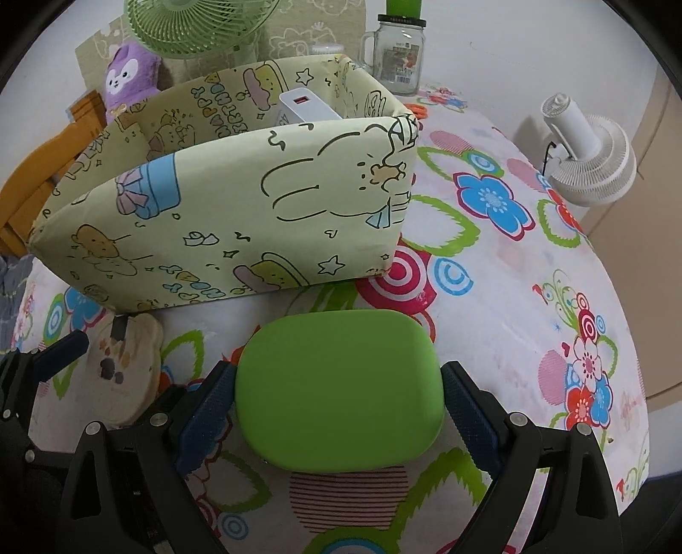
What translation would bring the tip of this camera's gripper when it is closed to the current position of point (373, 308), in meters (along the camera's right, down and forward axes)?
(0.018, -0.027, 0.017)

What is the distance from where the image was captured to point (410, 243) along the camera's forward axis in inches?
6.61

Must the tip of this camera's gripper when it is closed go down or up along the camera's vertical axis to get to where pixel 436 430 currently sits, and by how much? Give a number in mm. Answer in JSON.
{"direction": "down", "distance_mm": 21}

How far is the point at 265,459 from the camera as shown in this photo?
89 mm

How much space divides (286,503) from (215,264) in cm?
12.1

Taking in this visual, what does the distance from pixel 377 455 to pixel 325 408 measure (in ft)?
0.09

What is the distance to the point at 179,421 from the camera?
0.216 ft

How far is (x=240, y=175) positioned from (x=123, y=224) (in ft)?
0.17

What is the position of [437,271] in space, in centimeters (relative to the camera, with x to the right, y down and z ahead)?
(6.2, -1.3, 15.7)

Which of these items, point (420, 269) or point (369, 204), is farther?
point (420, 269)

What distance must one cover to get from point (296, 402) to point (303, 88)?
193 mm

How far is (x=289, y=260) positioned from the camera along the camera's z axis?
0.390 feet

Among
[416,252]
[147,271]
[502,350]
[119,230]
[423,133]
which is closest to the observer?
[119,230]

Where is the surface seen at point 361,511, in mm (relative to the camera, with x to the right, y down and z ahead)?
(11, 106, 93)

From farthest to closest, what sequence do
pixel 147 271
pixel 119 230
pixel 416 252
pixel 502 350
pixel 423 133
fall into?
pixel 423 133 → pixel 416 252 → pixel 502 350 → pixel 147 271 → pixel 119 230

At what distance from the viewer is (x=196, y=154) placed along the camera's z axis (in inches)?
2.53

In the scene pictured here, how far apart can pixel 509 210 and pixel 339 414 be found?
8.40 inches

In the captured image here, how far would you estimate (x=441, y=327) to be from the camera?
0.458ft

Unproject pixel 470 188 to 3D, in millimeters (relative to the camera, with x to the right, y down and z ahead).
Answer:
(117, -92, 200)

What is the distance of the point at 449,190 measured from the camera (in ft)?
0.65

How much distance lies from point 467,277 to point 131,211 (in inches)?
7.11

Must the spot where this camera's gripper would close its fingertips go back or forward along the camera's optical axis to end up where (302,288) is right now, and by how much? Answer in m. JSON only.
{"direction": "forward", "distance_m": 0.023}

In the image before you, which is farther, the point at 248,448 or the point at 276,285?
the point at 276,285

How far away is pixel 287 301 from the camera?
149 millimetres

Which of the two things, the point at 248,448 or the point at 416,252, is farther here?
the point at 416,252

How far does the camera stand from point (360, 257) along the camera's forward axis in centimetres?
12.9

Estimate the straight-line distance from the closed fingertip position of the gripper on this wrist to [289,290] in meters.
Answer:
0.05
